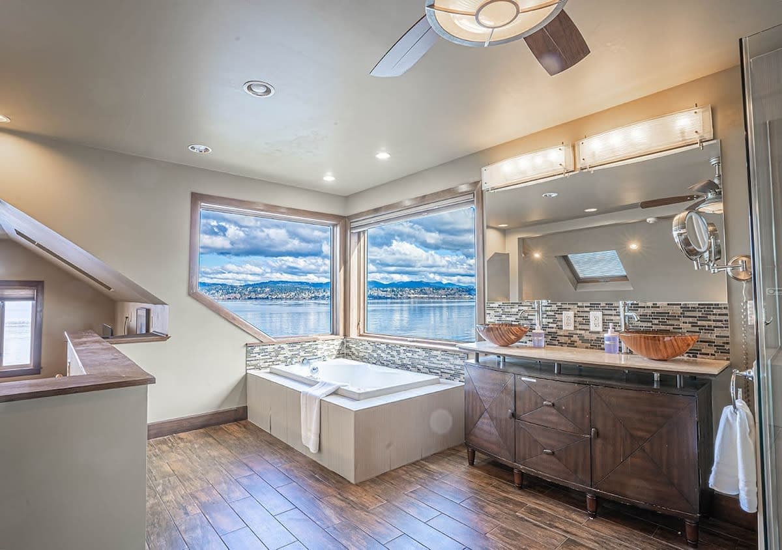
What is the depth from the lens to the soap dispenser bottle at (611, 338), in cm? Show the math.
Edges: (611, 323), (611, 353)
Physical size parallel to the image plane ≈ 20.2 cm
Size in pixels = 353 - 323 = 30 px
Focal length ≈ 420 px
Distance = focal length * physical size / size in pixels = 420 * 20.2 / 30 = 282.8 cm
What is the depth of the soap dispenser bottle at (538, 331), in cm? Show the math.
Edges: (538, 318), (538, 348)
Physical size parallel to the image plane ≈ 22.4 cm
Size in pixels = 348 - 318 = 30 px
Distance = focal length * physical size / size in pixels = 420 * 22.4 / 30 = 313.6 cm
